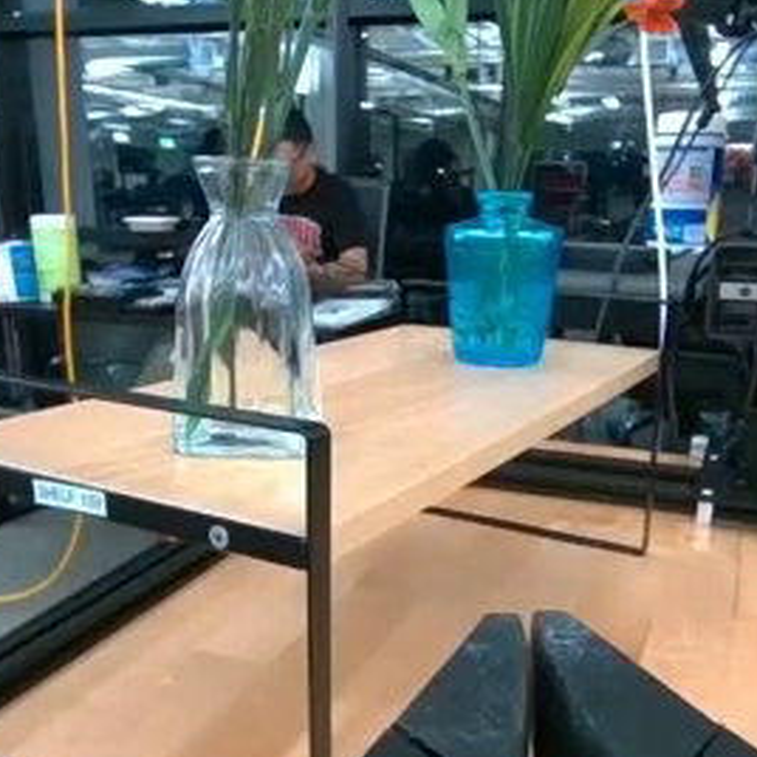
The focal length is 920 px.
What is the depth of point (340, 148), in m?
3.437
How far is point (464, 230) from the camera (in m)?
0.535
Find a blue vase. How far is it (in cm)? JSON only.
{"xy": [501, 278], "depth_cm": 53.2}
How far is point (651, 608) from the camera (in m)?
0.582
